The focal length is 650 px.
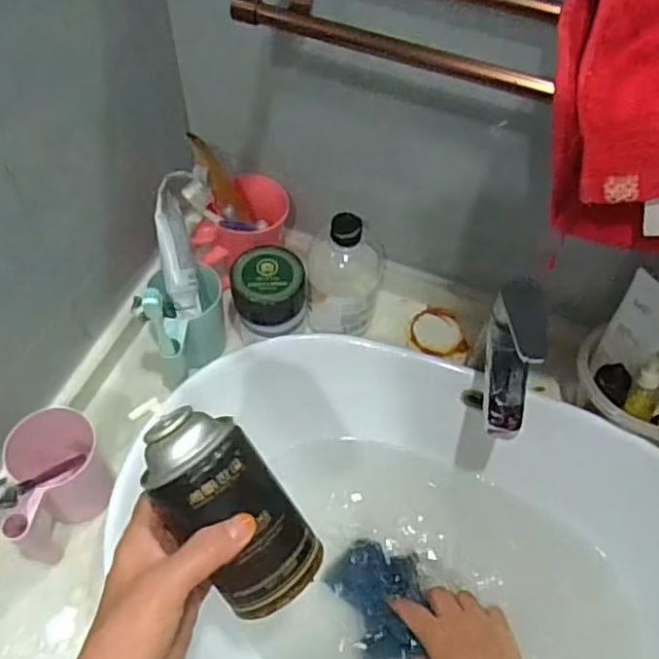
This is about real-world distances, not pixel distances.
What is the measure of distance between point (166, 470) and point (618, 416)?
1.516 feet

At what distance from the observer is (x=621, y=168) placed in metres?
0.40

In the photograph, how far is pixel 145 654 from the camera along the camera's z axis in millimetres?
318

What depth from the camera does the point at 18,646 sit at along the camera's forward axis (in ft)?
1.86

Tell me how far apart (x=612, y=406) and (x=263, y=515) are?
1.359 feet

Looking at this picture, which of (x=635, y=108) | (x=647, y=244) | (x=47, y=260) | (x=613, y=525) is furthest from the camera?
(x=613, y=525)

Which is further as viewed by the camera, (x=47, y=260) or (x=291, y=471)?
(x=291, y=471)

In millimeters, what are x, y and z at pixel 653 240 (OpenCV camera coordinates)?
(216, -59, 433)

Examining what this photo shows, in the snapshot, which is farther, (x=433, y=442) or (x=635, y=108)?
(x=433, y=442)

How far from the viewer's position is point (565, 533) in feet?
2.13

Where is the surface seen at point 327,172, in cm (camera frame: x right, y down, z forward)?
(-0.3, -16.6, 68.8)

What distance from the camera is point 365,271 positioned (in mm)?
705

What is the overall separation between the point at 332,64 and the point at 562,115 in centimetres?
26.0

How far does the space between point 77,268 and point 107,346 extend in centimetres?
11.3

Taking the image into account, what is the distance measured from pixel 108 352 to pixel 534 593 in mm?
501

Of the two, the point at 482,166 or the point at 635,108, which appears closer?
the point at 635,108

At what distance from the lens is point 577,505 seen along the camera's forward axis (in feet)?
2.12

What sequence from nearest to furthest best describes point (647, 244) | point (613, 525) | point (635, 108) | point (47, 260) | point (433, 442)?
1. point (635, 108)
2. point (647, 244)
3. point (47, 260)
4. point (613, 525)
5. point (433, 442)

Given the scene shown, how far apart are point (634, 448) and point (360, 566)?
28.9 cm

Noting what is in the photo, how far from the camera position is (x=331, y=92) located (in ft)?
2.02

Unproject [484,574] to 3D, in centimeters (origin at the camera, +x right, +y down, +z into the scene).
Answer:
(15.7, 24.9, 66.0)

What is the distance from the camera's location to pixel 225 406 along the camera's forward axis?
67.1cm

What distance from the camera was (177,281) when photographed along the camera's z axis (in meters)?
0.64
